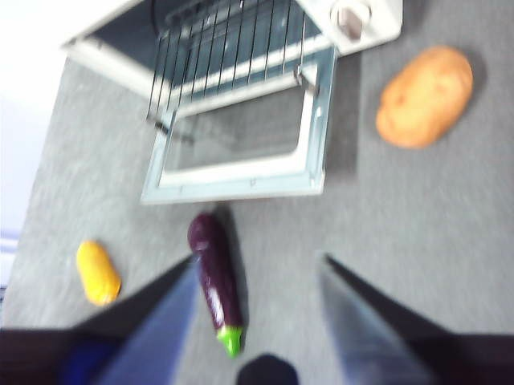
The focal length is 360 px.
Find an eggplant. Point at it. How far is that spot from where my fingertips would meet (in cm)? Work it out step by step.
Where the fingertips would meet: at (263, 261), depth ≈ 13.4 cm
Eggplant: at (215, 281), depth ≈ 42.1 cm
Forward = object depth − fingertip depth = 42.1 − 13.4 = 28.7 cm
Right of the fingertips ≈ -5.6 cm
Down from the fingertips ≈ 7.9 cm
Straight-line distance = √(forward² + right² + down²) = √(28.7² + (-5.6)² + 7.9²) = 30.3 cm
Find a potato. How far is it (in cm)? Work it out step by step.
Pixel: (424, 97)
Opposite edges: (399, 72), (452, 125)
Size in pixels = √((452 − 399)² + (125 − 72)²) = 75 px
True size ≈ 6.7 cm
Distance = focal length × true size / size in pixels = 360 × 6.7 / 75 = 32.2 cm
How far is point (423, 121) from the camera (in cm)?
30.8
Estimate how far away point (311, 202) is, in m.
0.41
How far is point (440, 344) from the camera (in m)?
0.06
